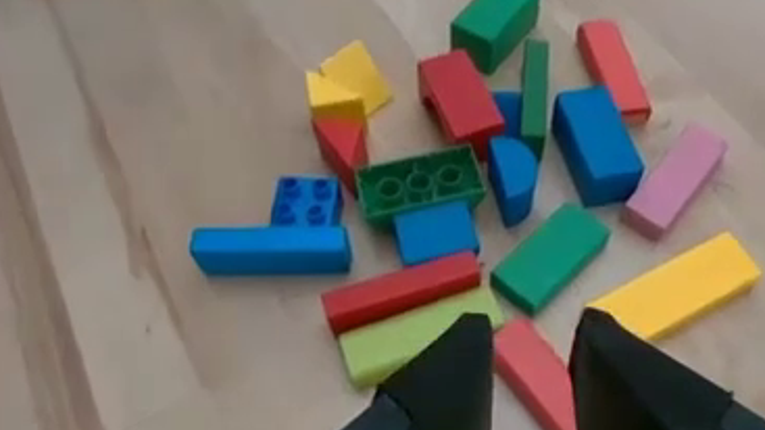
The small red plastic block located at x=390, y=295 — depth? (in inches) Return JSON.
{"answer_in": 12.5}
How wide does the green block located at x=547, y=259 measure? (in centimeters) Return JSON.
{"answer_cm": 3.1}
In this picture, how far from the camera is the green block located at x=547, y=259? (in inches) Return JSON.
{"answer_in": 13.4}
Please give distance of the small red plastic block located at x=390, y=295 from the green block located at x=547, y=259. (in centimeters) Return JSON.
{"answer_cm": 8.1}
